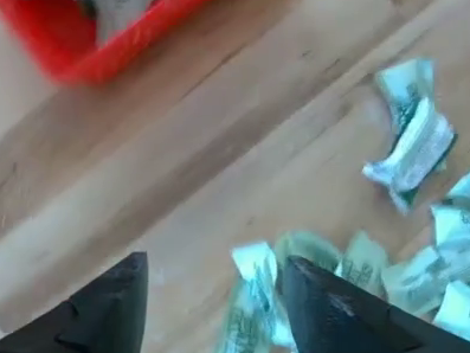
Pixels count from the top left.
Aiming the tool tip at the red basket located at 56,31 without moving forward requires 3.1 inches to the left and 2.9 inches up.
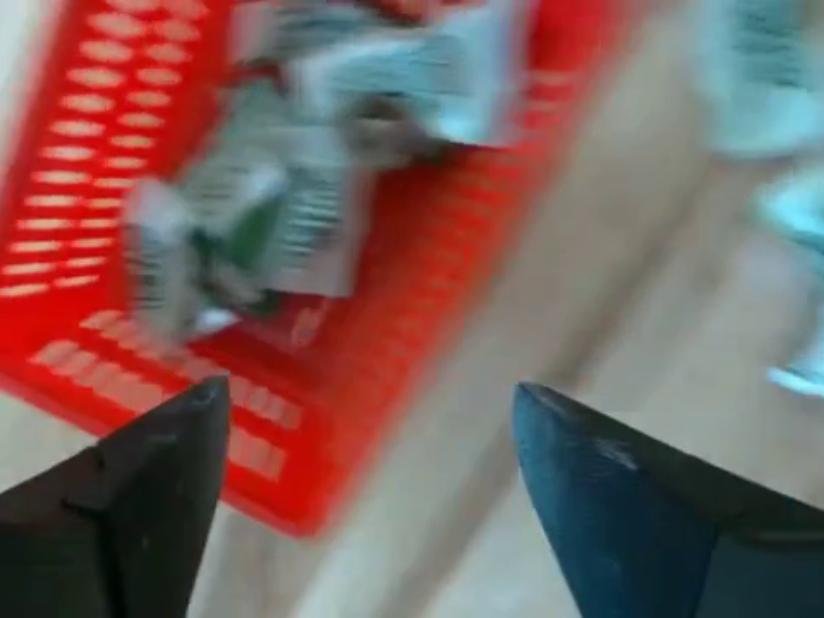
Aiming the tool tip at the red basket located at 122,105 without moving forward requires 2.8 inches to the left and 2.3 inches up.
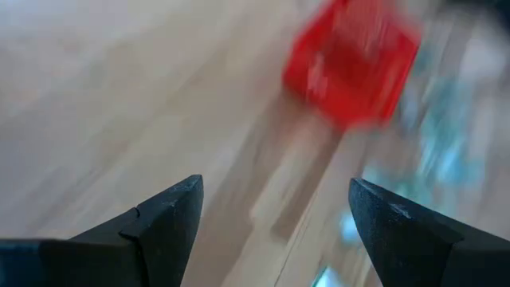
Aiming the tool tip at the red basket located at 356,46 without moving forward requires 4.5 inches to the right and 2.5 inches up.
